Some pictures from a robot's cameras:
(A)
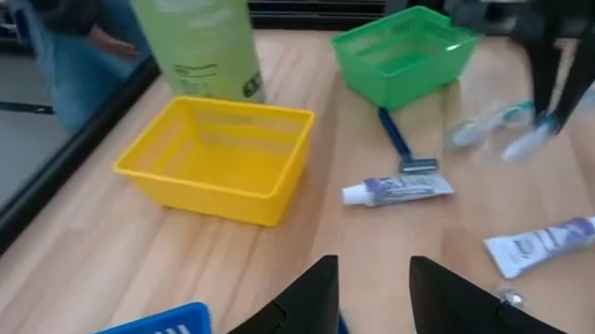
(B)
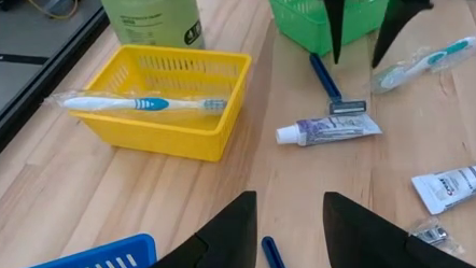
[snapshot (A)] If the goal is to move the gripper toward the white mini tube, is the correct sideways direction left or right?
Right.
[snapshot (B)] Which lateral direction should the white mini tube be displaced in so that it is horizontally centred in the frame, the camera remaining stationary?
Left.
